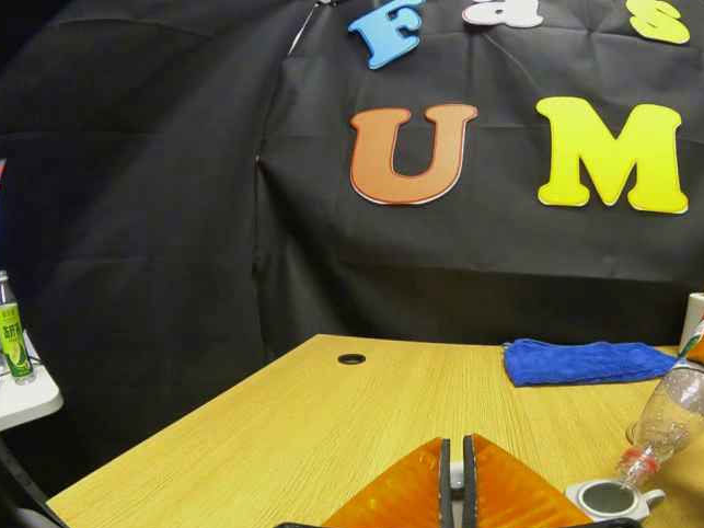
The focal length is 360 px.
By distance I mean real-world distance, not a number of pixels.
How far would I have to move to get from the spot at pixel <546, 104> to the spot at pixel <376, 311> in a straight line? Approx. 64.8 centimeters.
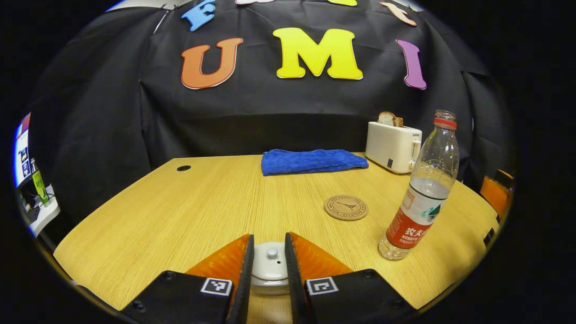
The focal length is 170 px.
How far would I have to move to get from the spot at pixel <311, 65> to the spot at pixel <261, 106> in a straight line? Approx. 26.3 centimeters.
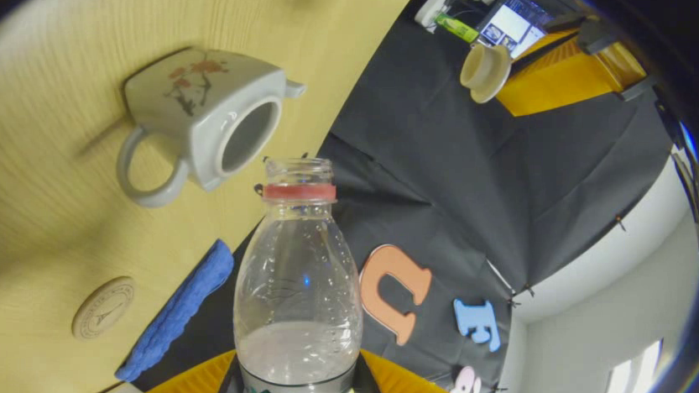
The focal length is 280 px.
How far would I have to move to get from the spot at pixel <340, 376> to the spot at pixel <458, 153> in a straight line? Approx. 95.2 centimeters.
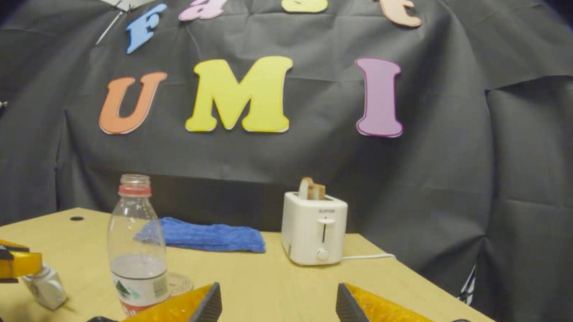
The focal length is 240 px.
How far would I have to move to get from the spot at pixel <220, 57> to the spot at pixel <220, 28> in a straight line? Approx. 18.2 centimeters.
